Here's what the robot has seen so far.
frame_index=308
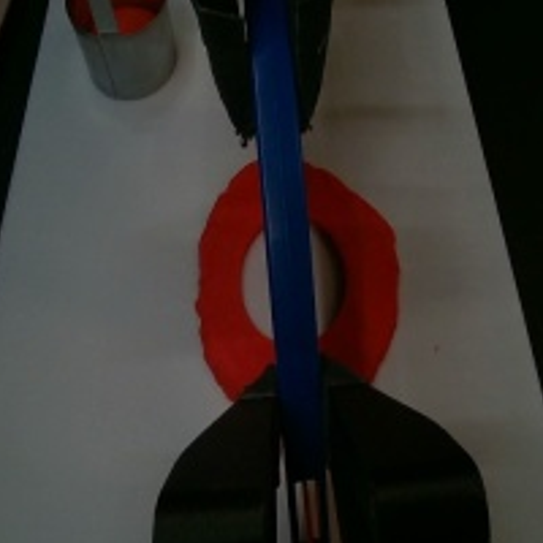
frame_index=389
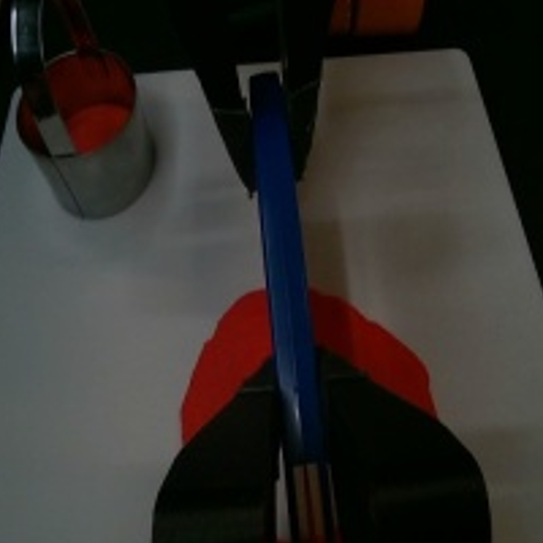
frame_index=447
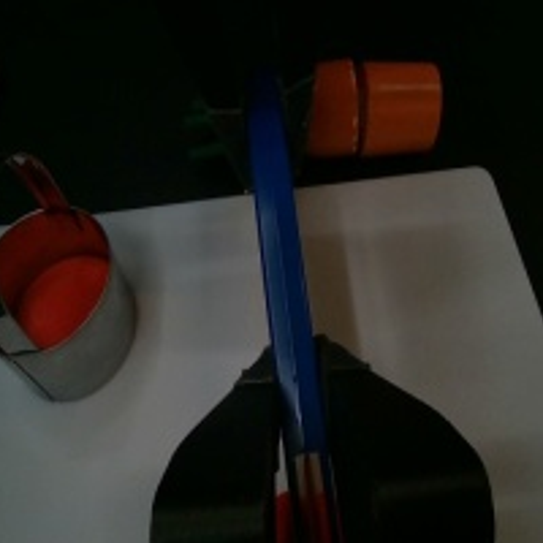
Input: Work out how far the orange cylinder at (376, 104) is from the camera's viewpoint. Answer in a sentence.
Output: The orange cylinder at (376, 104) lies at roughly 21.4 centimetres from the camera.
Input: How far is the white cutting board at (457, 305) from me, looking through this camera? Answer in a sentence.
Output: The camera's distance to the white cutting board at (457, 305) comes out to 19.4 centimetres.
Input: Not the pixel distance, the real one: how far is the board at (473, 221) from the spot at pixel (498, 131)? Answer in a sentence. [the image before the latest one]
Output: The board at (473, 221) and the spot at pixel (498, 131) are 5.5 centimetres apart.
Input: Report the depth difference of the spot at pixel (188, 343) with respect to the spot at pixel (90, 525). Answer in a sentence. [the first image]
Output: The front-to-back separation from the spot at pixel (90, 525) back to the spot at pixel (188, 343) is 3.1 centimetres.
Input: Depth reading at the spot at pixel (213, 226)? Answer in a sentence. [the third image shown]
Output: The depth at the spot at pixel (213, 226) is 22.1 centimetres.
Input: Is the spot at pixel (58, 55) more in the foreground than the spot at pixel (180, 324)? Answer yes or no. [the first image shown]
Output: no
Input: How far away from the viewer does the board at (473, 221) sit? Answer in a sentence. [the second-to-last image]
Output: From the lens, the board at (473, 221) is about 21.3 centimetres away.
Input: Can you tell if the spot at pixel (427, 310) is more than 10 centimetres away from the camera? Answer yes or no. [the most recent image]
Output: yes
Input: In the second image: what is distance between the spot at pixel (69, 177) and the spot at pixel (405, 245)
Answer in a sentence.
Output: The distance separating the spot at pixel (69, 177) and the spot at pixel (405, 245) is roughly 16.2 centimetres.
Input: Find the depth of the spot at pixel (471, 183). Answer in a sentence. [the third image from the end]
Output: The spot at pixel (471, 183) sits 26.0 centimetres from the camera.
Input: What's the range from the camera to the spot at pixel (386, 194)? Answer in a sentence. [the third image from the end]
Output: From where the picture was taken, the spot at pixel (386, 194) is about 25.7 centimetres away.
